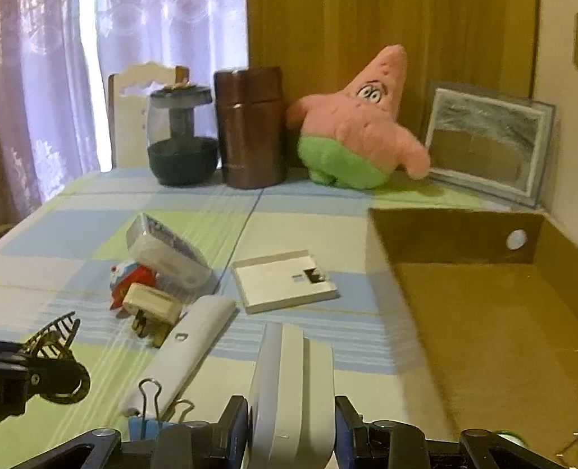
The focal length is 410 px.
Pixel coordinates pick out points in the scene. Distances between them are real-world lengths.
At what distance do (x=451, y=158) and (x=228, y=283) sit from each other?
1.421 feet

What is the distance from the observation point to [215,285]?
413 mm

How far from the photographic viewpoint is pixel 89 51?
1447 mm

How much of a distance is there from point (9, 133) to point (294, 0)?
1.636 metres

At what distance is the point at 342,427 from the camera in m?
0.105

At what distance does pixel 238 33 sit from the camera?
1.427 m

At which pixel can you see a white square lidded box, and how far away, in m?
[287, 400], 0.114 m

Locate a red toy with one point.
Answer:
(128, 278)

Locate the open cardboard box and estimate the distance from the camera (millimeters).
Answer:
[543, 344], 310 millimeters

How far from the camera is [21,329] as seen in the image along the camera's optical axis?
345 millimetres

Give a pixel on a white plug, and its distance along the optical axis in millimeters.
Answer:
(153, 310), 325 millimeters

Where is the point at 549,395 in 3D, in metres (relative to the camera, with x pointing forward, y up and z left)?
(0.257, -0.114, -0.200)

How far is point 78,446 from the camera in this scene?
7.2 cm

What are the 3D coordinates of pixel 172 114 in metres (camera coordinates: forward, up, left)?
(0.649, 0.200, 0.187)

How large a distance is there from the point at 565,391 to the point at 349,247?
0.282 meters

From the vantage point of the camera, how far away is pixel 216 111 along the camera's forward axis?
2.112 ft

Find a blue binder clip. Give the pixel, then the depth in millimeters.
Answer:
(150, 417), 252 millimeters

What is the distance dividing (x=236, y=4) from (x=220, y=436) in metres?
1.584

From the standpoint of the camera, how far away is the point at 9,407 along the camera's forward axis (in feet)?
0.395

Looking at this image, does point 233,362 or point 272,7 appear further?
point 272,7

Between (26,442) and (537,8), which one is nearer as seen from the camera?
(26,442)

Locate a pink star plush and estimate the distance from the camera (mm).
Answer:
(358, 136), 584 mm

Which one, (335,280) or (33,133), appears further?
(33,133)
